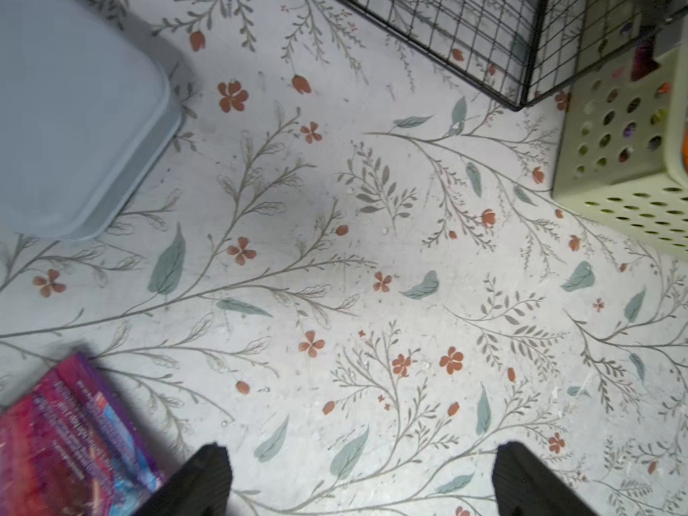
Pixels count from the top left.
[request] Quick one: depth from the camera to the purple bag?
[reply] Depth: 14 centimeters.
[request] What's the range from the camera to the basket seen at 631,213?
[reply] It's 22 centimeters away.
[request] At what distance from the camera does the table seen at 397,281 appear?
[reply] About 21 centimeters from the camera.
